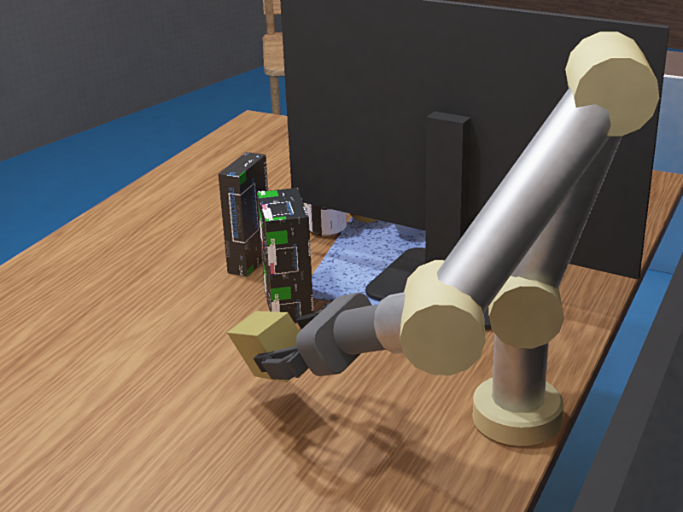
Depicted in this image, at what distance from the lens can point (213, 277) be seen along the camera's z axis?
63.85 inches

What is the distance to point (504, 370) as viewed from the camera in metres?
1.216

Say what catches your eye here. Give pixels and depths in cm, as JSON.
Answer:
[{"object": "box", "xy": [286, 252], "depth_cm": 143.8}]

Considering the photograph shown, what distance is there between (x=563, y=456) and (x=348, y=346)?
4.238 ft

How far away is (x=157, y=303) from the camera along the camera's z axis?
1.557 metres

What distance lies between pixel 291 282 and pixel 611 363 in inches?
53.99

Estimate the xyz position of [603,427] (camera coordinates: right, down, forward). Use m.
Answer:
(0.597, 0.393, 2.364)

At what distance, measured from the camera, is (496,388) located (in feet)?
4.068

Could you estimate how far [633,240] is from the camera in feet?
4.493

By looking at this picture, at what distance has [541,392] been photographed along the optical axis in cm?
123.3

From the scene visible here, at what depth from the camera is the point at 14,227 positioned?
338.6 centimetres

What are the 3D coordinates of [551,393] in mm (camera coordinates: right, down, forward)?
(256, 168, 1265)

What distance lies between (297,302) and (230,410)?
22.5 cm

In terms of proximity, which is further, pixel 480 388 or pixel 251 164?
pixel 251 164

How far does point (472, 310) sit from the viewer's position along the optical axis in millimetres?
1001

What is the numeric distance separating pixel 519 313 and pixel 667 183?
847 millimetres

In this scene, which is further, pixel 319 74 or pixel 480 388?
pixel 319 74

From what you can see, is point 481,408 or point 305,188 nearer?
point 481,408
